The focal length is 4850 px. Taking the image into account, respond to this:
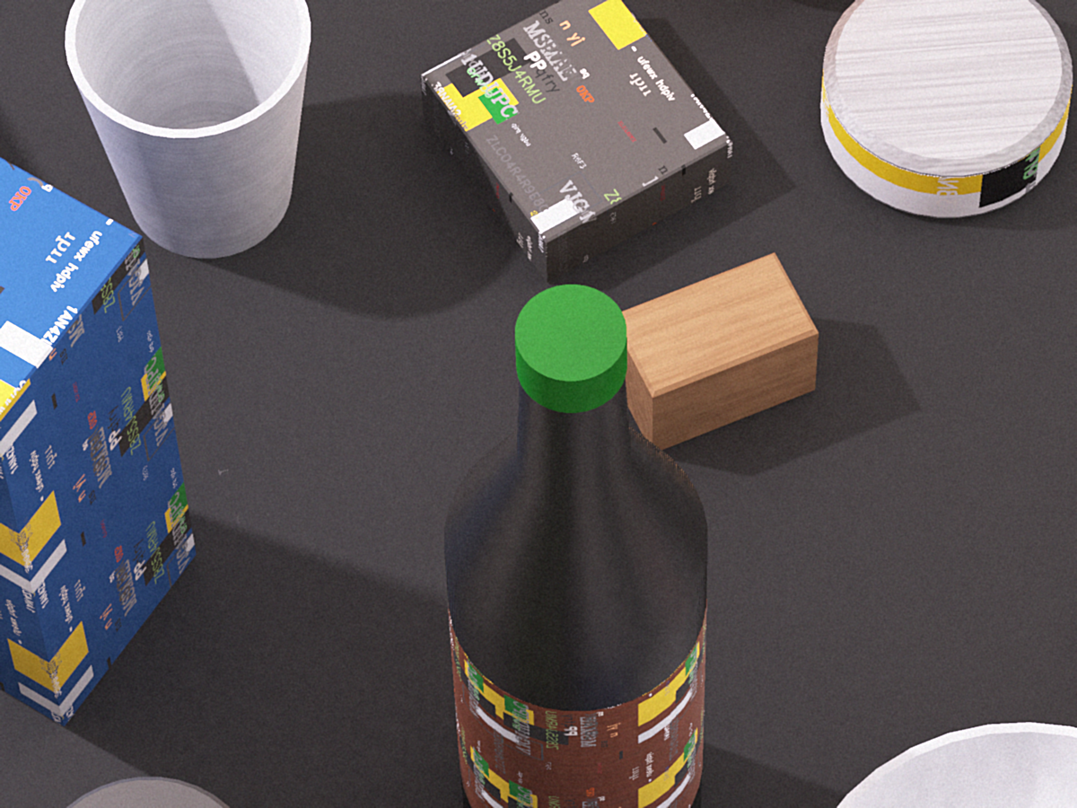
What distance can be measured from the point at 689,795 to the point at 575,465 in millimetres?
209

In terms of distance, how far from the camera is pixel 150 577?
5.170ft

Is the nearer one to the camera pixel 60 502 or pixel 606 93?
pixel 60 502

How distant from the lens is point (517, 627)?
137.4 cm

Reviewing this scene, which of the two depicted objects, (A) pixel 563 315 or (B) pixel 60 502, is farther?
(B) pixel 60 502

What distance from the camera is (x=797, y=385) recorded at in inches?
63.85

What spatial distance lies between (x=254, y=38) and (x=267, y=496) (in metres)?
0.157

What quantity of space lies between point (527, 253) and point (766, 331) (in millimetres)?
104

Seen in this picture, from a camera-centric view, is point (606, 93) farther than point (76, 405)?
Yes

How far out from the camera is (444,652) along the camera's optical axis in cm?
158.4

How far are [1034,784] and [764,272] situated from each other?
20.0 cm

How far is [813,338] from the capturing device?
159.9 cm

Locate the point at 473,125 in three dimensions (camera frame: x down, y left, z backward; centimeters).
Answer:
(-9.5, 2.2, -165.4)

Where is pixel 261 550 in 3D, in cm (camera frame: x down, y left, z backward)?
(4.9, 9.2, -160.4)

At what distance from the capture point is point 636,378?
1.598m

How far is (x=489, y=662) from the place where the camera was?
4.593 ft

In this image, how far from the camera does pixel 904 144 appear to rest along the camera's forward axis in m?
1.638
